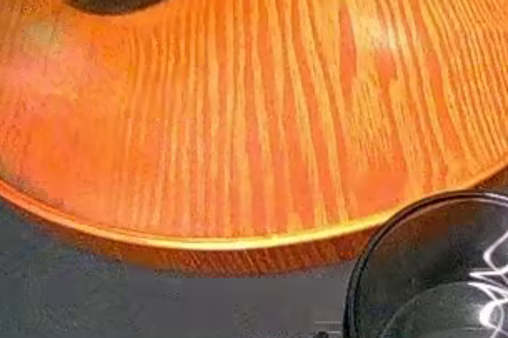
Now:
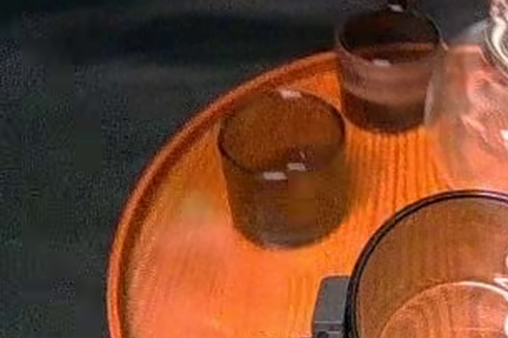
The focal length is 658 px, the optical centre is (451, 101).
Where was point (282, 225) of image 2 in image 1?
out of view
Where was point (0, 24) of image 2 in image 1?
out of view
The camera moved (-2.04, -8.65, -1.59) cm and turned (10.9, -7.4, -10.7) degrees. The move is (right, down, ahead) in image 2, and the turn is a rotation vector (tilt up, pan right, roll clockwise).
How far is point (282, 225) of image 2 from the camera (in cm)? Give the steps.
Match in image 1: out of view, so can't triangulate
Depth by eye ≈ 34.8 cm
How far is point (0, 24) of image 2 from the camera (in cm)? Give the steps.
Match in image 1: out of view, so can't triangulate
Depth by eye ≈ 51.1 cm
